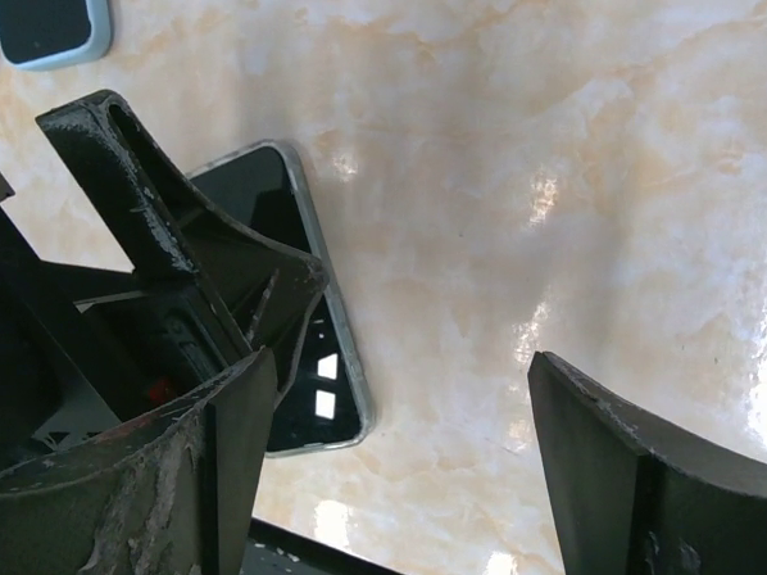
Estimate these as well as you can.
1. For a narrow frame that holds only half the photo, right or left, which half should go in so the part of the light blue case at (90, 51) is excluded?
right
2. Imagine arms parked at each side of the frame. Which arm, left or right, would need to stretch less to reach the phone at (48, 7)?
left
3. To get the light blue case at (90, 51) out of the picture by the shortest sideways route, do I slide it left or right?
left
